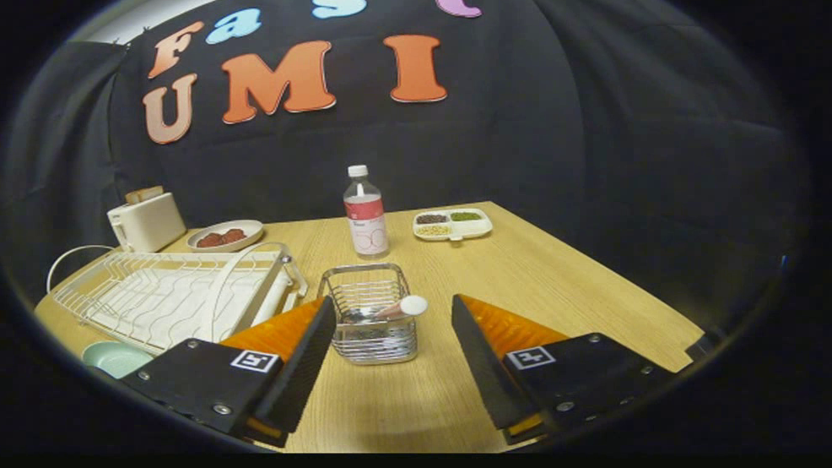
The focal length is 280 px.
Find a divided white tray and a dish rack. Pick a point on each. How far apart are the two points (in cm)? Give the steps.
Divided white tray: pixel (457, 230), depth ≈ 49.9 cm
Dish rack: pixel (158, 297), depth ≈ 31.1 cm
Difference across the image ≈ 51.8 cm
Depth difference = 49.9 − 31.1 = 18.8 cm
Total distance = √(difference across the image² + depth difference²) = √(51.8² + 18.8²) = 55.1 cm
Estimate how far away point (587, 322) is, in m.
0.205
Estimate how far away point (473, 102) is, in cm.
67.3
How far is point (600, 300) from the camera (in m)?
0.234
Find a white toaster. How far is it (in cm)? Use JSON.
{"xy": [146, 223], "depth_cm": 48.2}
